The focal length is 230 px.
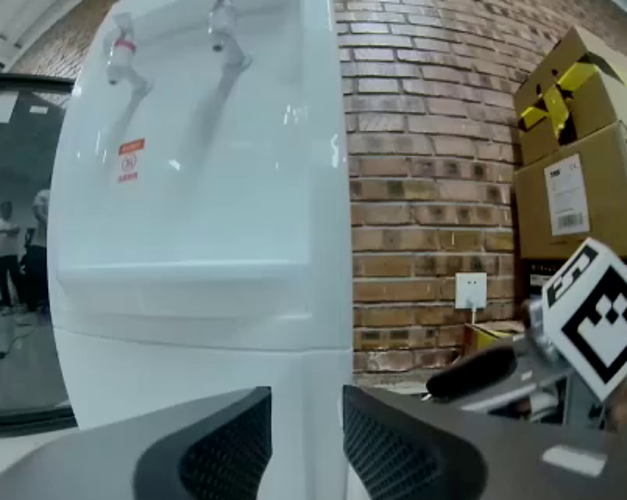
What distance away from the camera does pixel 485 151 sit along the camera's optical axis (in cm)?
53.0

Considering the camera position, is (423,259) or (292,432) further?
(423,259)

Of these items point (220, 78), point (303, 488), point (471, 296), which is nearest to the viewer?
point (303, 488)

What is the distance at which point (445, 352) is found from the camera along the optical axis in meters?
0.517

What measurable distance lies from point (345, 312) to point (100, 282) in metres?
0.206

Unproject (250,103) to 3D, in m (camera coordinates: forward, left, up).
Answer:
(0.185, 0.054, 0.128)

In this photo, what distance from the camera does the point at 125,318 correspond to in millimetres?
154

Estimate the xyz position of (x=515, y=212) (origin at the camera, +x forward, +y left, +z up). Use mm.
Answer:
(513, -534, 110)

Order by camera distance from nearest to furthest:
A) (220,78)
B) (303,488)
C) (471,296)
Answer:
(303,488)
(220,78)
(471,296)

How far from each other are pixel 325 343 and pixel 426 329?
48.7 centimetres

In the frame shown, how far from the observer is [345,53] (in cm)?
57.8

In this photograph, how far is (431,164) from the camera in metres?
0.543

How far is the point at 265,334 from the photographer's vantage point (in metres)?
0.146

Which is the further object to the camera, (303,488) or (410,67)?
(410,67)

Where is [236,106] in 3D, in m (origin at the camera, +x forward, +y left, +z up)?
(0.186, 0.067, 0.127)

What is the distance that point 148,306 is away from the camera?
15.3cm

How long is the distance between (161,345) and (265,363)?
86 millimetres

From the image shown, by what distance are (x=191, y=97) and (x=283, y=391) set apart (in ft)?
0.879

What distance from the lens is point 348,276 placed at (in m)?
0.147

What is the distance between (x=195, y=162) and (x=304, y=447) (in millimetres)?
248

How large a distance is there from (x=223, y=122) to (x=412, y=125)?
0.537 metres

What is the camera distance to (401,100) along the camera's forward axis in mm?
557

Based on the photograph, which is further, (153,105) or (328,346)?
(153,105)
